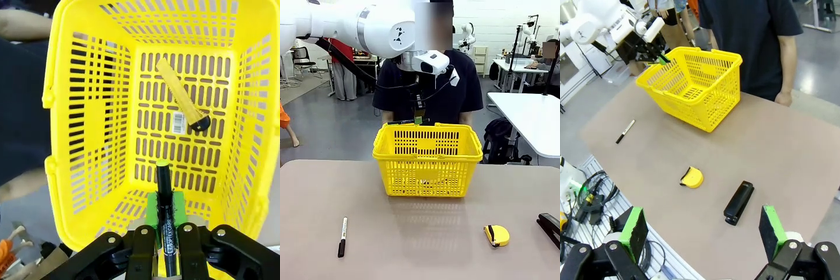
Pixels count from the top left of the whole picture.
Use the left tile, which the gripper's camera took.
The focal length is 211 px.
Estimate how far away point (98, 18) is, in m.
0.243
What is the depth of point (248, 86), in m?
0.259
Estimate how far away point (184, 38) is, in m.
0.300
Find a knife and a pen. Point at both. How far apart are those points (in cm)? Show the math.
Knife: pixel (182, 96), depth ≈ 35.0 cm
Pen: pixel (163, 182), depth ≈ 13.9 cm
Difference in the image plane ≈ 11.4 cm
Depth difference = 35.0 − 13.9 = 21.1 cm
Straight-line distance = √(difference in the image plane² + depth difference²) = √(11.4² + 21.1²) = 24.0 cm
